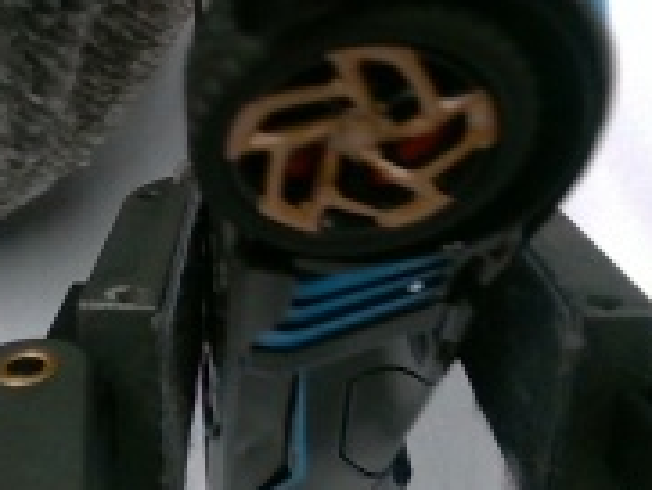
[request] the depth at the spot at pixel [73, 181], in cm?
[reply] 19.5
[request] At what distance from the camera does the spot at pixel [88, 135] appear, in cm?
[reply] 15.1
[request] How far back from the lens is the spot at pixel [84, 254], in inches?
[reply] 7.3
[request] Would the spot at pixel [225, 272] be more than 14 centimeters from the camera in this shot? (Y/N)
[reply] N
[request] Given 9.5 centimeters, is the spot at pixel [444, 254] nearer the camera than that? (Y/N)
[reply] Y
